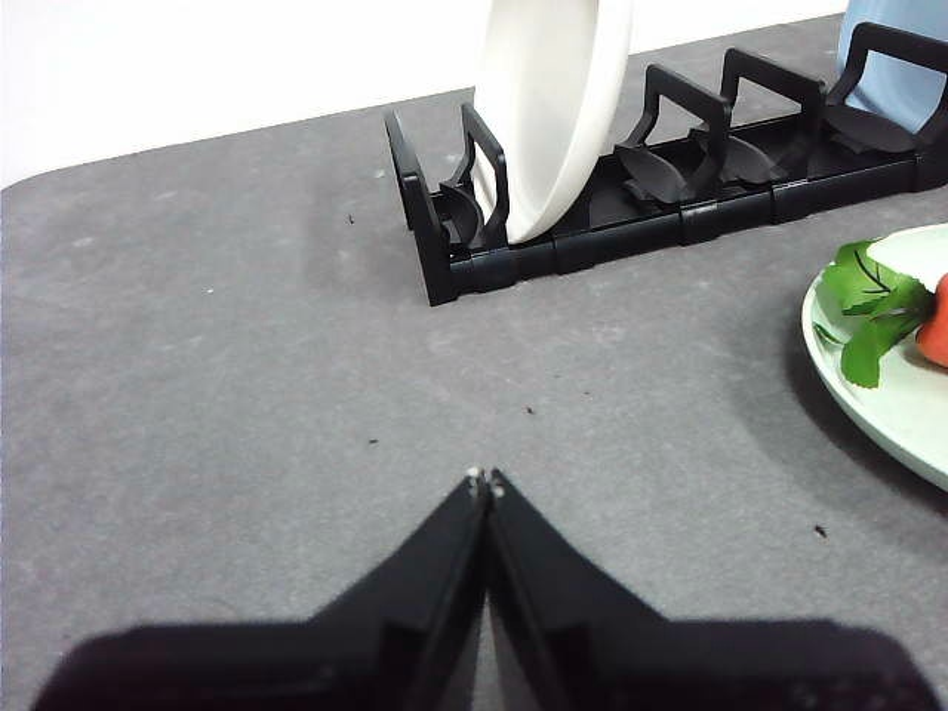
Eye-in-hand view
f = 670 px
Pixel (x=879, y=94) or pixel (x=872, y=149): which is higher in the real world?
Pixel (x=879, y=94)
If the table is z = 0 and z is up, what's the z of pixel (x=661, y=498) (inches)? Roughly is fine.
0 inches
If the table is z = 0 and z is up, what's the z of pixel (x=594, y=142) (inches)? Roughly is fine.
4 inches
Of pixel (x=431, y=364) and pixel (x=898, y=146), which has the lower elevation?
Pixel (x=431, y=364)
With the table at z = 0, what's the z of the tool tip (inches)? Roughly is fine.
4 inches
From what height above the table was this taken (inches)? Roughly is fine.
8 inches
